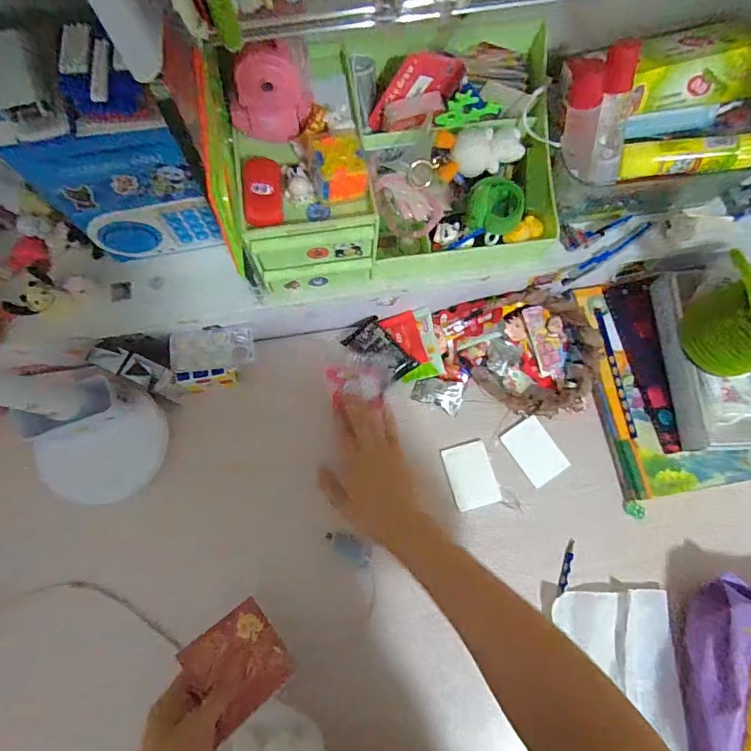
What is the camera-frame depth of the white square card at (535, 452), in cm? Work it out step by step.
Edge pixels: (515, 424), (554, 478)
Real size across the line of sight ≈ 7.9 cm
Apparent size = √((554 − 515)² + (478 − 424)²) = 67 px
Focal length ≈ 470 px
Distance from the camera = focal length × real size ÷ apparent size = 470 × 7.9 ÷ 67 = 55.4 cm
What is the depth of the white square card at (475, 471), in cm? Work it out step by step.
Edge pixels: (462, 443), (482, 507)
Real size across the line of sight ≈ 7.8 cm
Apparent size = √((482 − 462)² + (507 − 443)²) = 67 px
Distance from the camera = focal length × real size ÷ apparent size = 470 × 7.8 ÷ 67 = 54.7 cm
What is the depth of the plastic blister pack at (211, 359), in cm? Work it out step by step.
Edge pixels: (169, 358), (253, 358)
Real size across the line of sight ≈ 9.5 cm
Apparent size = 253 − 169 = 84 px
Distance from the camera = focal length × real size ÷ apparent size = 470 × 9.5 ÷ 84 = 53.2 cm
